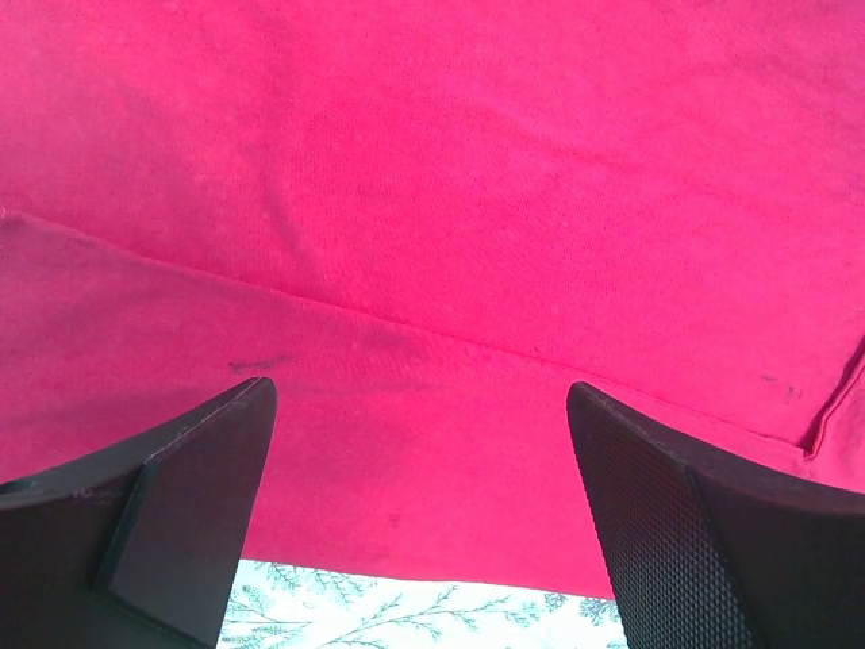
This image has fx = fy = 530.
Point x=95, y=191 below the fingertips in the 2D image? no
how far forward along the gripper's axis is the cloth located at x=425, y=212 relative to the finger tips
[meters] 0.088 meters
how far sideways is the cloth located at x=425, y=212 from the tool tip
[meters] 0.002 meters right
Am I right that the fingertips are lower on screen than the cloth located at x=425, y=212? yes
